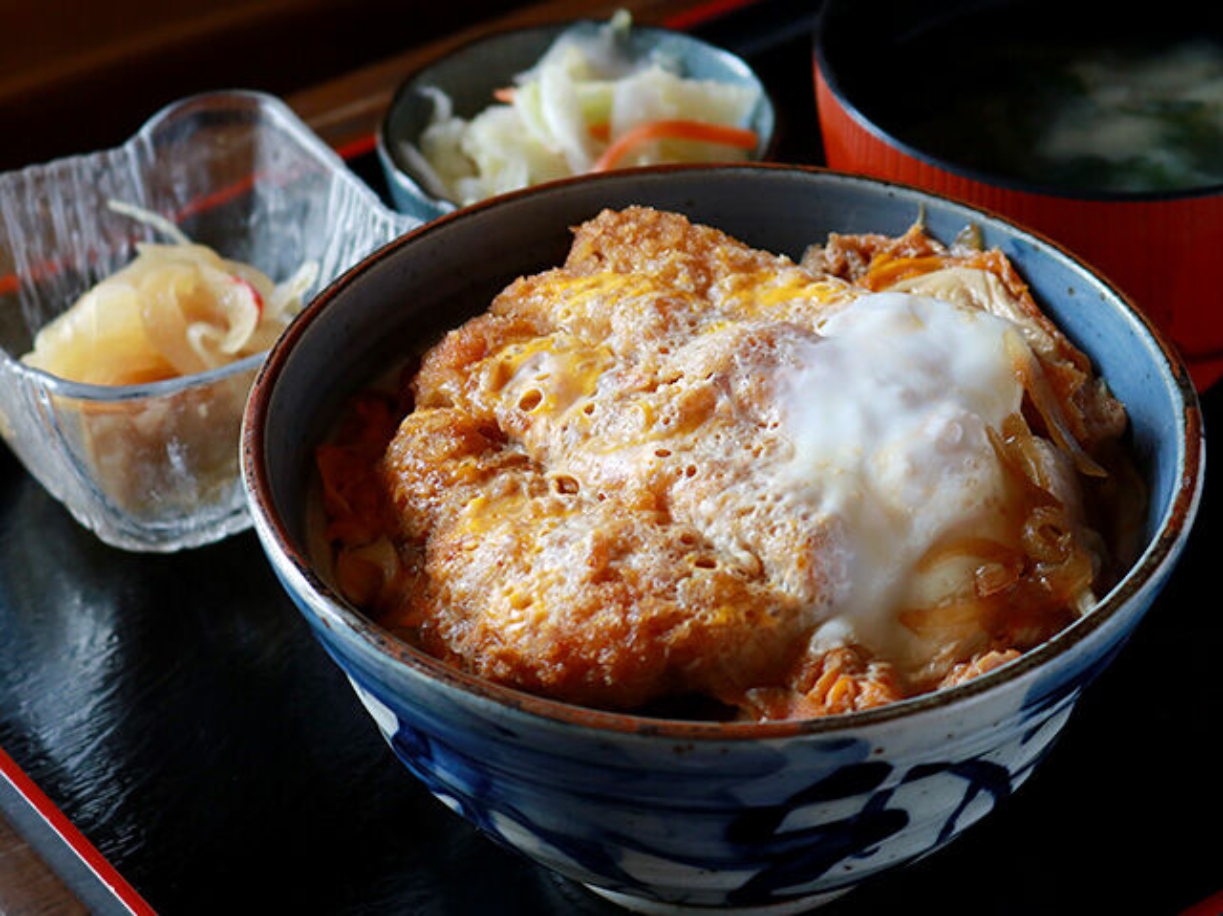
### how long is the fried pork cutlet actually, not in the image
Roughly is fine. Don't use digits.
one hundred twenty-nine millimetres

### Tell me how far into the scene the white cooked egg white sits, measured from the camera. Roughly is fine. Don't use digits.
three hundred fifty-four millimetres

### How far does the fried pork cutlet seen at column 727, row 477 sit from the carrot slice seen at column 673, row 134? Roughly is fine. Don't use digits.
two hundred millimetres

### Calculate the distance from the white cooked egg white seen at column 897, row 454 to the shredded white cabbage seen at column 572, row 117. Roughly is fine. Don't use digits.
two hundred fourteen millimetres

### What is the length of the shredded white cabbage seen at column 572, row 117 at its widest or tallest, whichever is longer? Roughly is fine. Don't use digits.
ninety millimetres

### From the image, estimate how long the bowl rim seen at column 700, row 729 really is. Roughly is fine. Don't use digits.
one hundred forty-seven millimetres

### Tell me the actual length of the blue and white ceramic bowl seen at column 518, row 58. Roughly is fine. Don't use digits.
ninety-six millimetres

